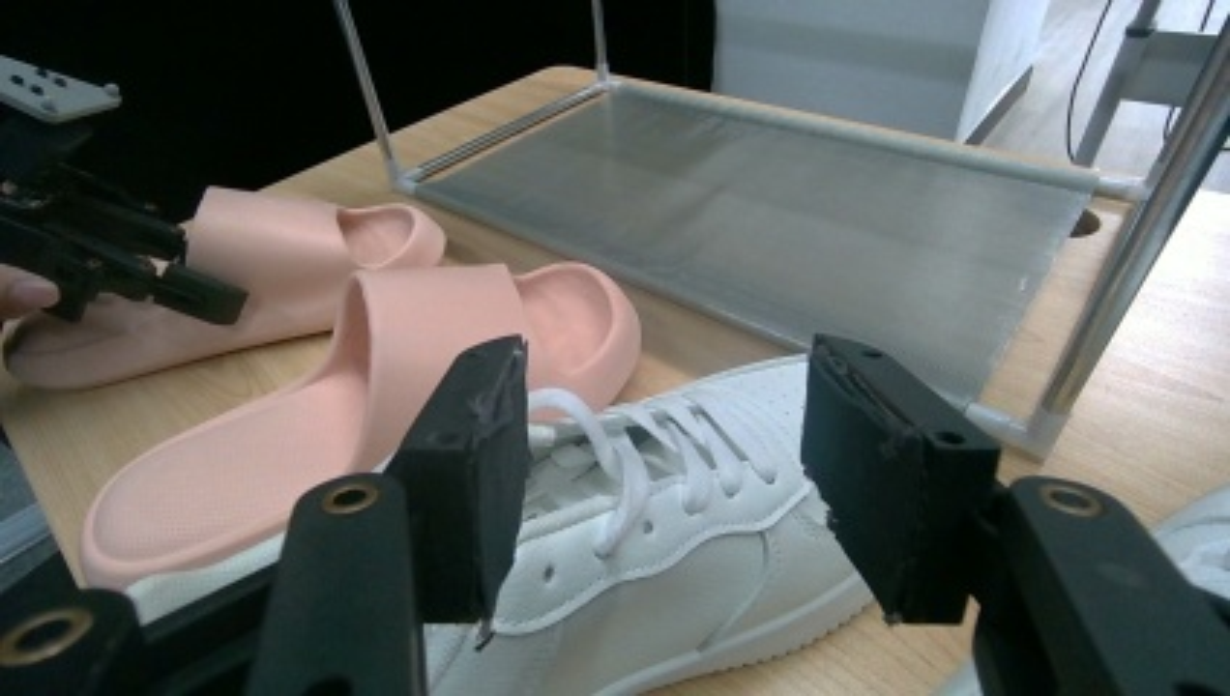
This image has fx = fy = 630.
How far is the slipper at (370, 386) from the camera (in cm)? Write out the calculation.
Real span ≈ 24.8 cm
Endpoints: (90, 507), (613, 282)
Span in pixels = sqrt((613 - 90)^2 + (507 - 282)^2) = 569 px
Distance from the camera = focal length * real span / span in pixels = 630 * 24.8 / 569 = 27.5 cm
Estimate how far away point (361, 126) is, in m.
1.204
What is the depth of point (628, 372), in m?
0.309
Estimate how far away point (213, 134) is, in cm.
102.0
